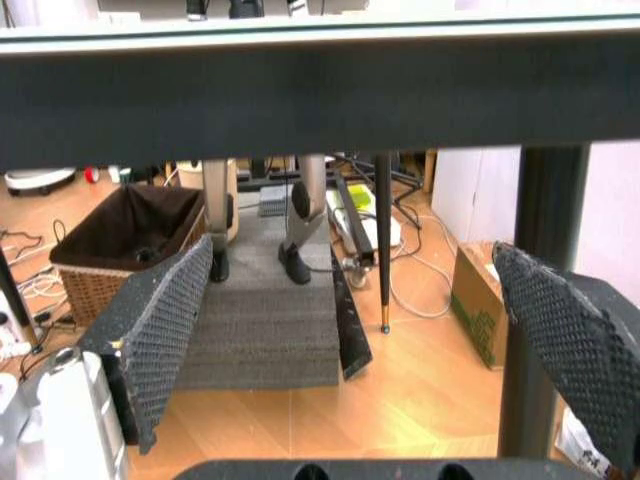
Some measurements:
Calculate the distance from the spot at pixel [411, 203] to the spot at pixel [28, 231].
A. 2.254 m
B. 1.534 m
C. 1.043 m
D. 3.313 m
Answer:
A. 2.254 m
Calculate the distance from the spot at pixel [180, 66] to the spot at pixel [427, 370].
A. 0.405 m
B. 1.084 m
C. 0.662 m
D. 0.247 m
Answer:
B. 1.084 m
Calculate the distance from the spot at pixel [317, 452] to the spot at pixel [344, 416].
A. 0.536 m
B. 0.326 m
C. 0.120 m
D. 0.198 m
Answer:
C. 0.120 m
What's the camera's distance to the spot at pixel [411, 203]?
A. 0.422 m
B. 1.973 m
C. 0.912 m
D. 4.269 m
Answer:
B. 1.973 m
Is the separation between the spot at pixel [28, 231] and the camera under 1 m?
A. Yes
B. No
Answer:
B. No
